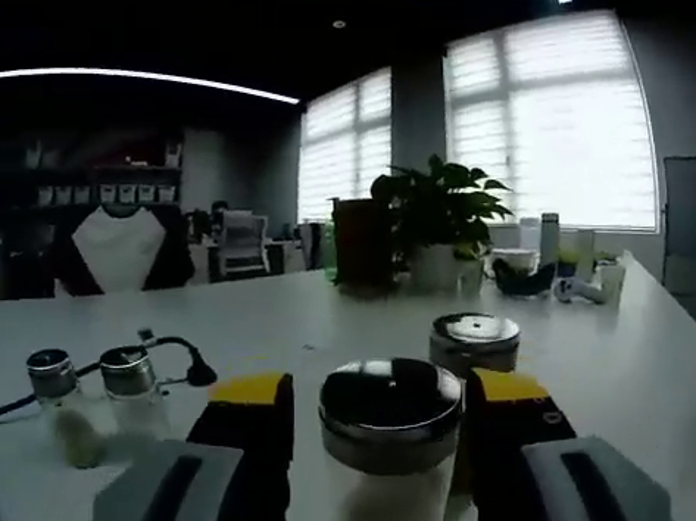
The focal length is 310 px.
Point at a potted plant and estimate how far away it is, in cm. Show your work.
Pixel: (442, 205)
Edges: (396, 255), (471, 168)
Span in the image = sqrt((471 - 396)^2 + (255 - 168)^2) = 115 px
Real span: about 31.1 cm
Distance = focal length * real span / span in the image = 310 * 31.1 / 115 = 83.8 cm
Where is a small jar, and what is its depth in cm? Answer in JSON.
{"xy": [139, 396], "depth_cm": 14.3}
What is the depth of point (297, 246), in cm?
305.5
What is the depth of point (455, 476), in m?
0.159
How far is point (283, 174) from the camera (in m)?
4.561
